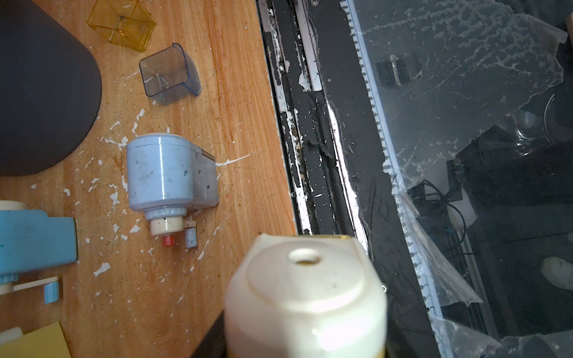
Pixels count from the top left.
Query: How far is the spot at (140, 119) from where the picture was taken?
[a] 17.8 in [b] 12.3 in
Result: b
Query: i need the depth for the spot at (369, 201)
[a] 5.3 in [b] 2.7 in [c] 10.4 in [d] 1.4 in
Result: c
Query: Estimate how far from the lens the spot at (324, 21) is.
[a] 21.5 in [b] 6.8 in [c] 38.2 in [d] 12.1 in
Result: d
